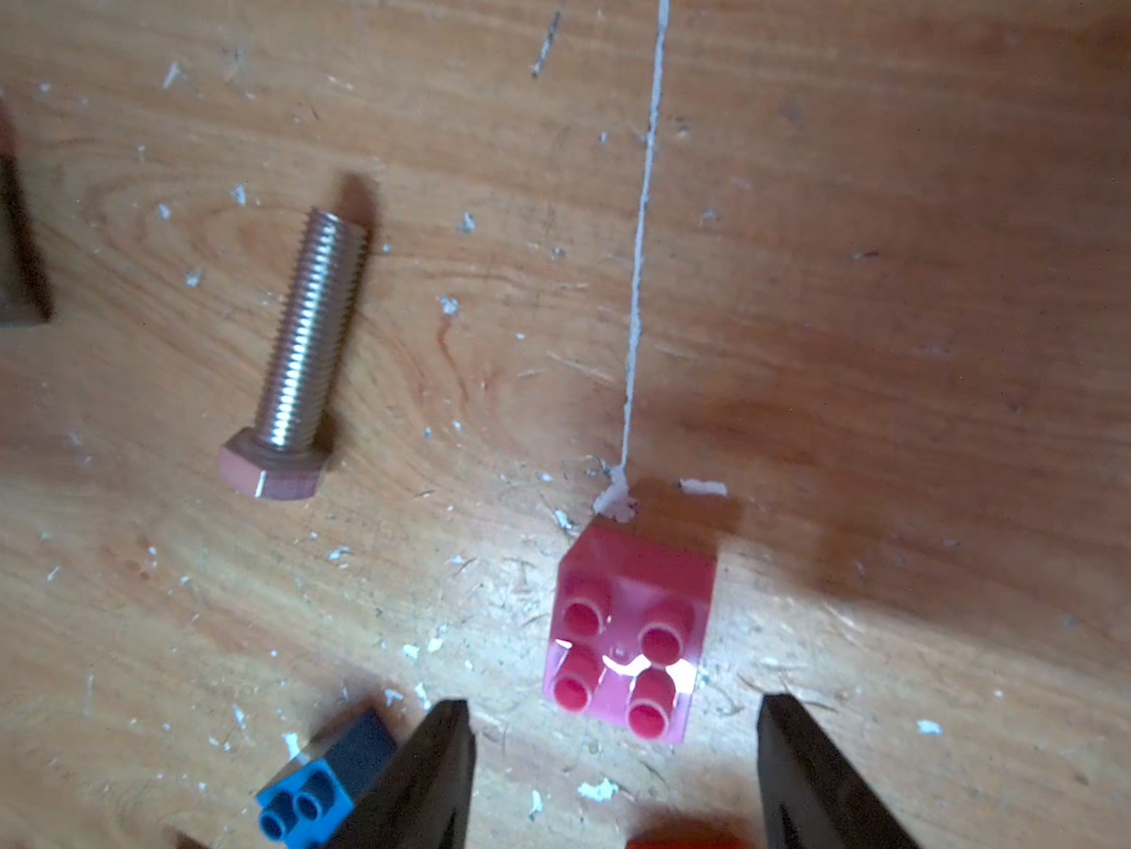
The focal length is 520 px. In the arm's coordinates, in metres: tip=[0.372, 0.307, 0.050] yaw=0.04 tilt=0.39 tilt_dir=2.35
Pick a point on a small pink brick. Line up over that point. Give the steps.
Small pink brick: pixel (628, 639)
Going straight down, the gripper lands at: (627, 700)
Gap right in the image ≈ -0.001 m
Gap up in the image ≈ 0.012 m
Image right, in the arm's axes = (cos(yaw), sin(yaw)) = (cos(0.04), sin(0.04)) = (0.999, 0.040)
Image up, in the arm's axes = (-sin(yaw), cos(yaw)) = (-0.040, 0.999)
Move = gap right × image right + gap up × image up = -0.001 × (0.999, 0.040) + 0.012 × (-0.040, 0.999) = (-0.001, 0.012) m
New position = tip + move = (0.372, 0.307) + (-0.001, 0.012) = (0.371, 0.319) m
Distance to move = √((-0.001)² + 0.012²) = 0.012 m
Lined up already (within 0.02 m)? 0.012 < 0.02, so yes
